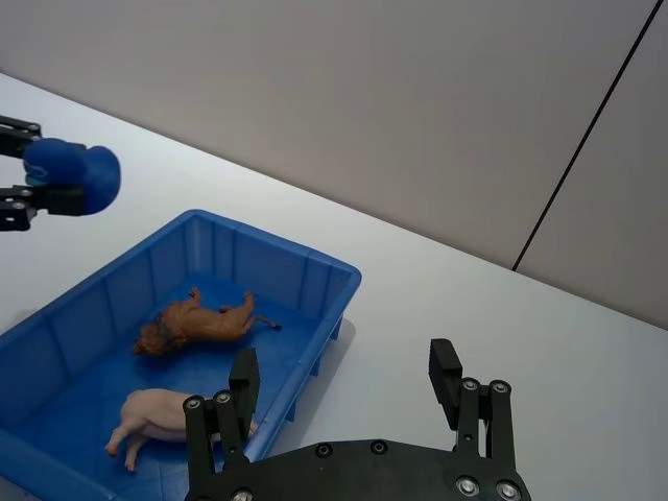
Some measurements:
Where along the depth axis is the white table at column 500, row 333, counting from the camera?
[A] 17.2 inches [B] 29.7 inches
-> [A]
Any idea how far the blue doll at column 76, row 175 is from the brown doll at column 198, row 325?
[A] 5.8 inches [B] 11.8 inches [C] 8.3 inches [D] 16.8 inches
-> [A]
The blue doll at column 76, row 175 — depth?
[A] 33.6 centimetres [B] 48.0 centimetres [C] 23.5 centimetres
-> [C]
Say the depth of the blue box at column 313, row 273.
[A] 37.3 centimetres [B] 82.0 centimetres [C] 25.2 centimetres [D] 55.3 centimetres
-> [A]
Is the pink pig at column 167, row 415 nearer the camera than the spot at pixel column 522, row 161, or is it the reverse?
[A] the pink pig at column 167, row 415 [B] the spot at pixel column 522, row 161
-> [A]
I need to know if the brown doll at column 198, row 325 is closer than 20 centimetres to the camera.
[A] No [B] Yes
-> [A]
